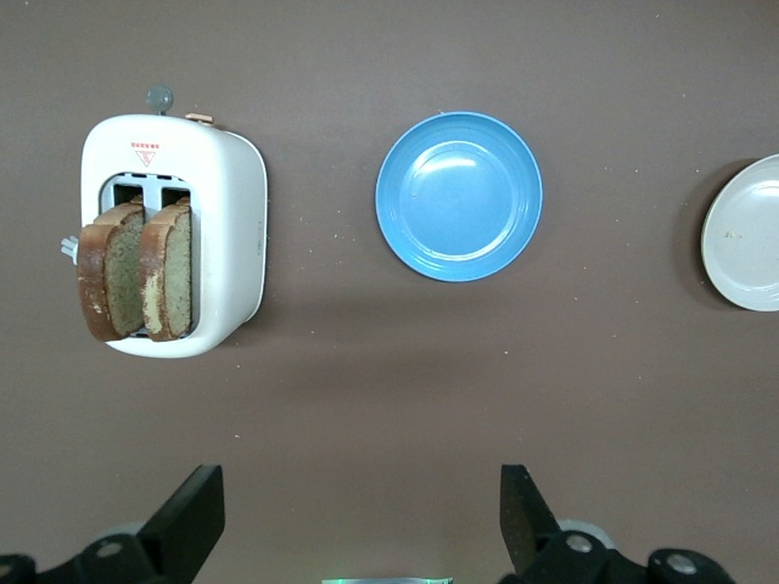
The separation between the fingertips and the slice at pixel 166,236 measures 27.8 cm.
